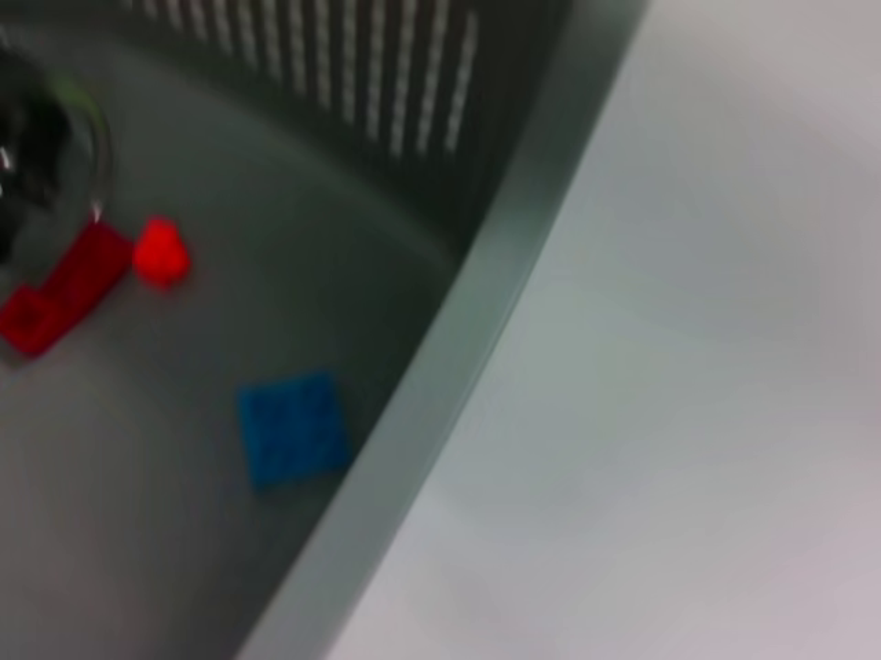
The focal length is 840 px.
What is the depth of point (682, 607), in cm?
26.8
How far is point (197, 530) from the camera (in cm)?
26.0
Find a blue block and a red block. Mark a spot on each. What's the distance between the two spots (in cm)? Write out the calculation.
Blue block: at (292, 418), depth ≈ 26.9 cm
Red block: at (160, 250), depth ≈ 28.0 cm
Offset in the image plane ≈ 7.1 cm
Depth offset = 28.0 − 26.9 = 1.1 cm
Total distance = √(offset in the image plane² + depth offset²) = √(7.1² + 1.1²) = 7.2 cm
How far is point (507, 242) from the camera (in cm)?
12.8
